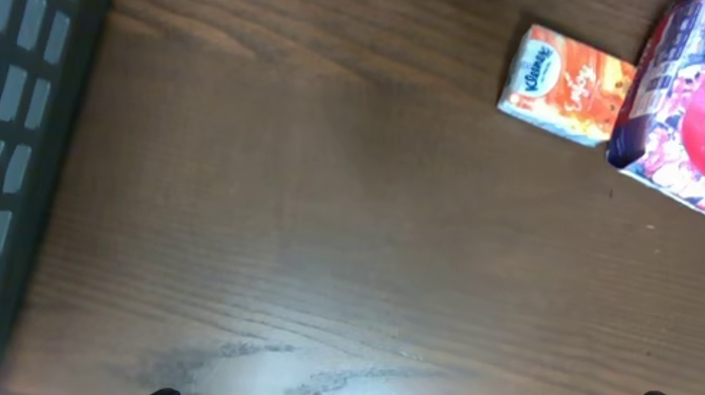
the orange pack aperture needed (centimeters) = 7.3
